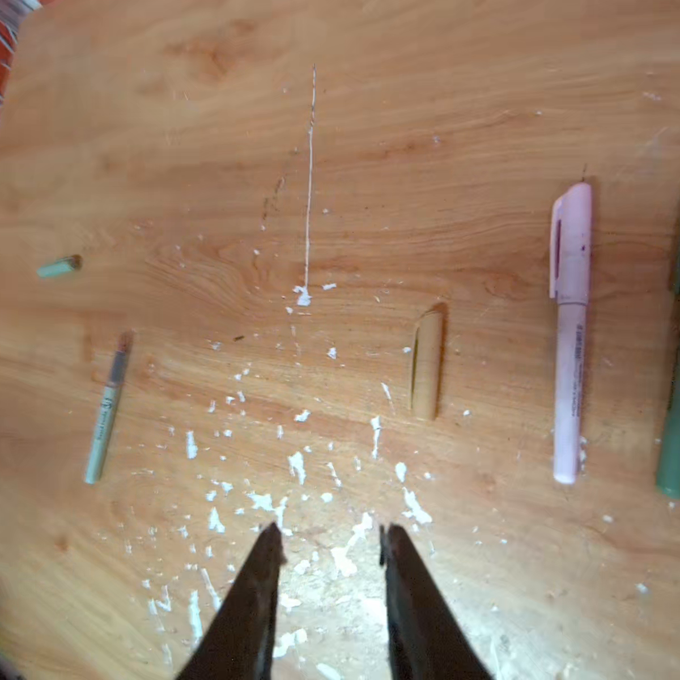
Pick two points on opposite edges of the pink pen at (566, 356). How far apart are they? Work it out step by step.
Actual span: about 13.7 cm
Opposite edges: (562, 482), (572, 186)
Span in pixels = sqrt((572 - 562)^2 + (482 - 186)^2) = 296 px
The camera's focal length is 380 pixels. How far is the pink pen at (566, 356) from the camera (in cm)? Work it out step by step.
Depth = focal length * actual span / span in pixels = 380 * 13.7 / 296 = 17.6 cm
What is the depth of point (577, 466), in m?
0.180
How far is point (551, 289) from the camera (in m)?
0.199
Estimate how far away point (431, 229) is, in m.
0.236
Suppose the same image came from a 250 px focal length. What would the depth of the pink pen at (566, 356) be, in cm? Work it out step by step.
Depth = focal length * actual span / span in pixels = 250 * 13.7 / 296 = 11.6 cm
